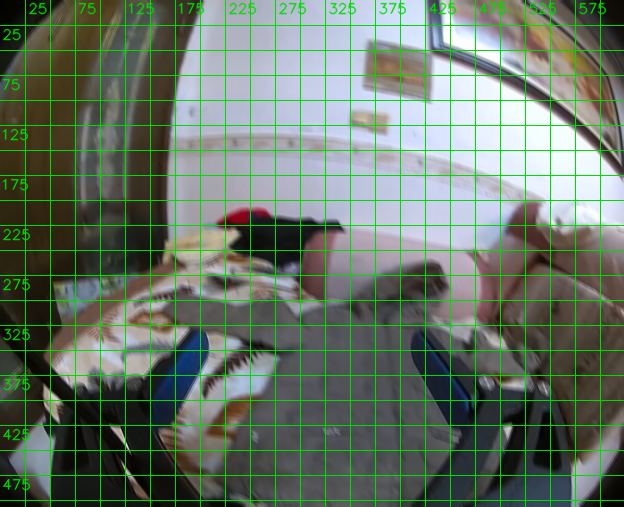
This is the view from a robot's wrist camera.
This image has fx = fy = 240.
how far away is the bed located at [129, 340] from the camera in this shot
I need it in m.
Its depth is about 0.456 m.

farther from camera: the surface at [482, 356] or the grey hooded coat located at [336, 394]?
The surface at [482, 356] is deeper.

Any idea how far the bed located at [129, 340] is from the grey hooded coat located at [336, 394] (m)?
Close to 0.515 m.

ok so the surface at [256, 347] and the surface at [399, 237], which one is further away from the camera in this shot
It would be the surface at [399, 237].

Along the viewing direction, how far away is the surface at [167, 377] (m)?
Looks like 0.068 m.

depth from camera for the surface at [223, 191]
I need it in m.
Around 1.146 m.

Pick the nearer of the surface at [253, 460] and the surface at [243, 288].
The surface at [253, 460] is closest.

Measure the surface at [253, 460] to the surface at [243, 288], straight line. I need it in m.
Looks like 0.584 m.

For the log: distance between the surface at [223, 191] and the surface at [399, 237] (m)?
About 0.887 m, straight-line.

